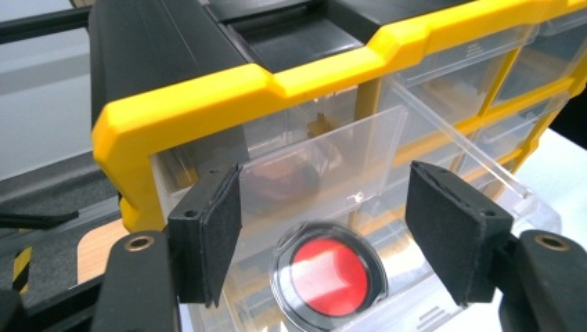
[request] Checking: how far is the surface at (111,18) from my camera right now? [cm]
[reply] 17.0 cm
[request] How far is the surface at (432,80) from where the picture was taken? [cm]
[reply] 19.1 cm
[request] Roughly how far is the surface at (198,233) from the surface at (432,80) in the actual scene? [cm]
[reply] 18.0 cm
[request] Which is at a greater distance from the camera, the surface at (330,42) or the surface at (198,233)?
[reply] the surface at (330,42)
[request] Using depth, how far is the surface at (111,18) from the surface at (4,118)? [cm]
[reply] 139.9 cm
